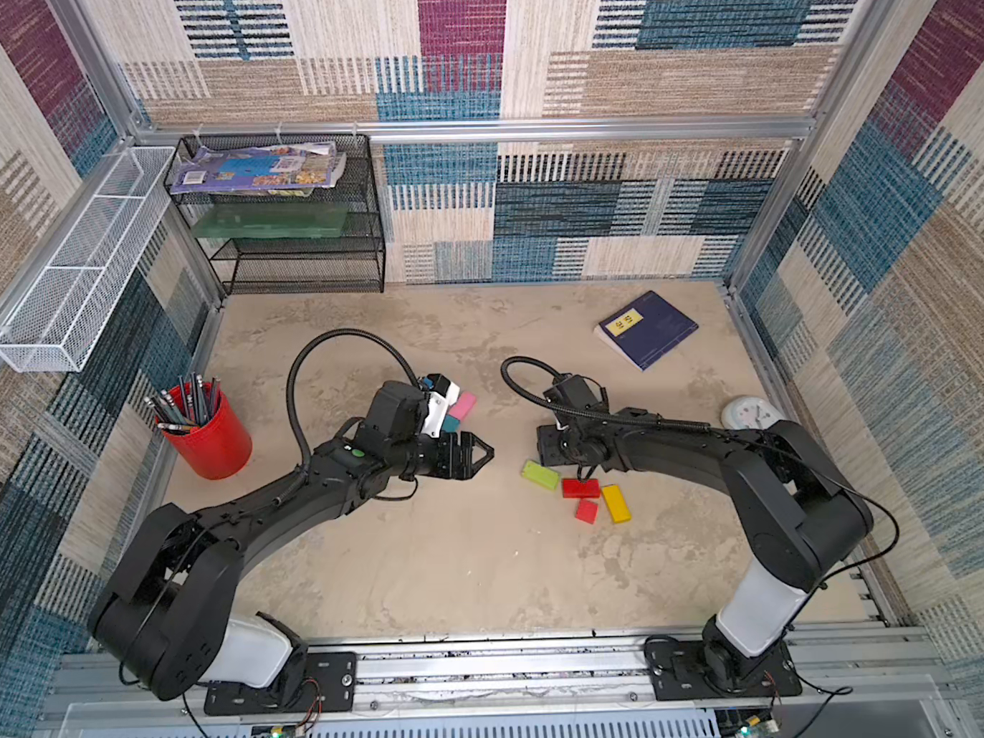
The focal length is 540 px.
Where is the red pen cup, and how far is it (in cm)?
(193, 417), 90.3 cm
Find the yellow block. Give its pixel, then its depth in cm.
(618, 507), 90.2 cm
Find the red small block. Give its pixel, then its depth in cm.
(587, 511), 90.5 cm
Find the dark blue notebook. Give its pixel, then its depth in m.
(648, 327), 1.148 m
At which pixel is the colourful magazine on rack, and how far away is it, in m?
(295, 168), 0.843 m
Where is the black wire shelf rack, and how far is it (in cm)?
(269, 213), 103.9 cm
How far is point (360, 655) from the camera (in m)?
0.79
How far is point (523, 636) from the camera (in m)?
0.81
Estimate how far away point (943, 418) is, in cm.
74.6
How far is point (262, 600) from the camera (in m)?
0.82
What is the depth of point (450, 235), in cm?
116.9
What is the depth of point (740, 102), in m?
0.95
